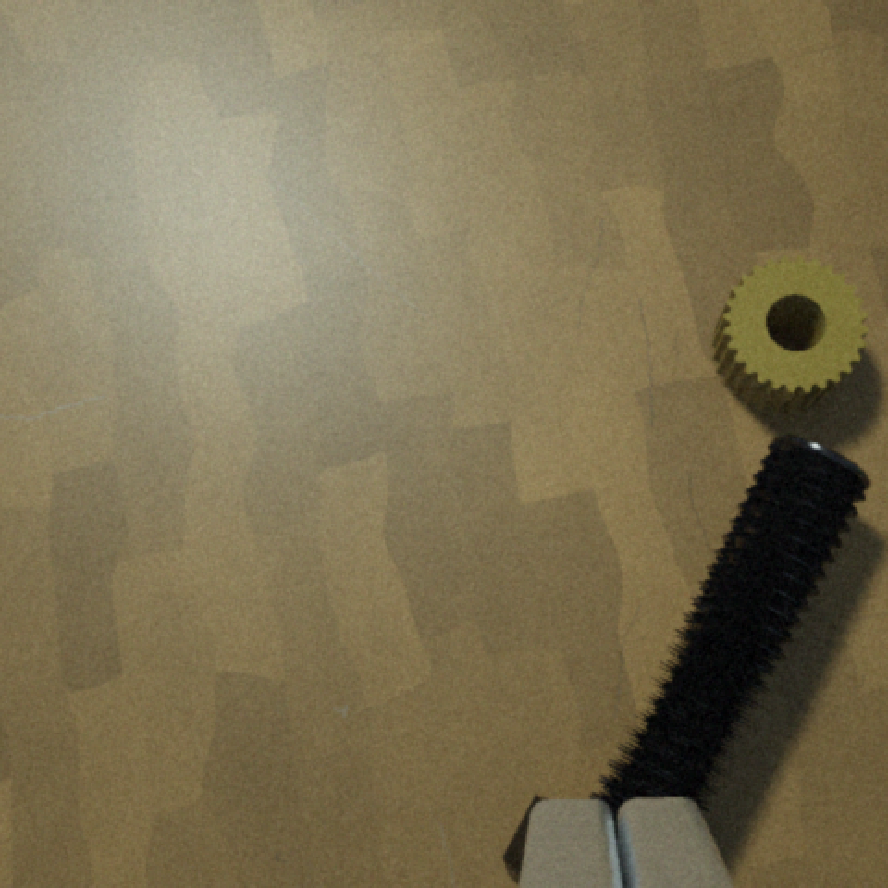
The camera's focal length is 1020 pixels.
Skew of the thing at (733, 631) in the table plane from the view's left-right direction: 60 degrees
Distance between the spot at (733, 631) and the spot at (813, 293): 7 cm
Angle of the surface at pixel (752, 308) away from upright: 90 degrees
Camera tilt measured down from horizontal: 76 degrees
